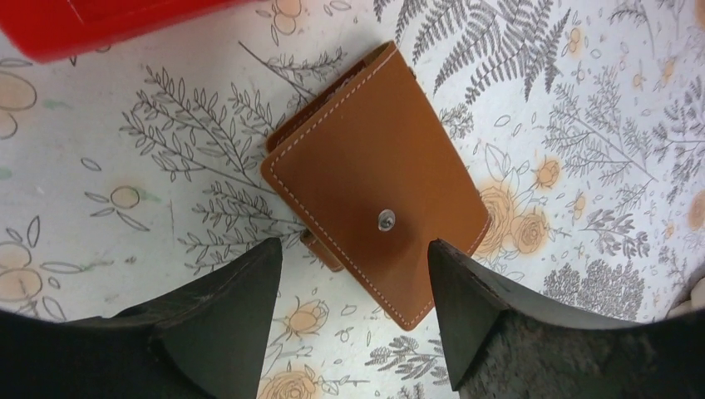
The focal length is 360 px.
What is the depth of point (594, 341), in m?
0.046
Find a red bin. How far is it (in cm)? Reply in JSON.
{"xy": [99, 21], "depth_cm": 8.7}
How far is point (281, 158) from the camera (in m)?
0.123
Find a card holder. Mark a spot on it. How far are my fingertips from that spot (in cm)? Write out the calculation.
Where the fingertips would meet: at (353, 248), depth: about 14.9 cm
Card holder: at (375, 158), depth: about 14.2 cm
Ahead = object depth - fingertip depth = 14.2 - 14.9 = -0.7 cm
Right of the fingertips: about 0.9 cm
Down from the fingertips: about -3.6 cm
Total distance = sqrt(ahead^2 + right^2 + down^2) = sqrt((-0.7)^2 + 0.9^2 + (-3.6)^2) = 3.8 cm
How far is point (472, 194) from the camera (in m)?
0.175
